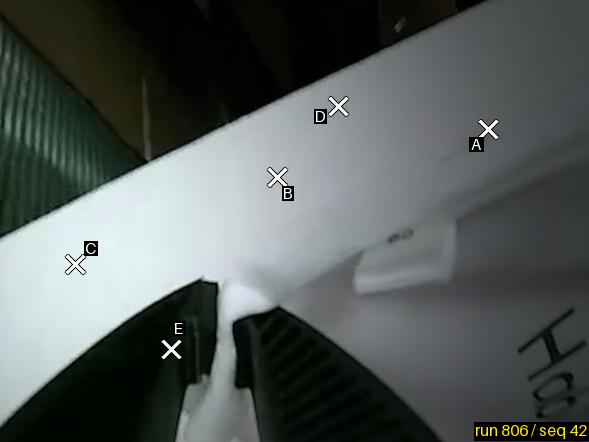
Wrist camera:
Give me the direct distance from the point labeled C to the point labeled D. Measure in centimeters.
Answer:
28.6 cm
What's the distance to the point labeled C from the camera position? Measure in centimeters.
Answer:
59.4 cm
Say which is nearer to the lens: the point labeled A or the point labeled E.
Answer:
the point labeled E
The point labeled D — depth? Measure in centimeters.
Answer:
56.9 cm
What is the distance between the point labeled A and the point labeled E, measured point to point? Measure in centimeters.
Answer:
42.4 cm
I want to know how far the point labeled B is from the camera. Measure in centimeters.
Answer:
55.3 cm
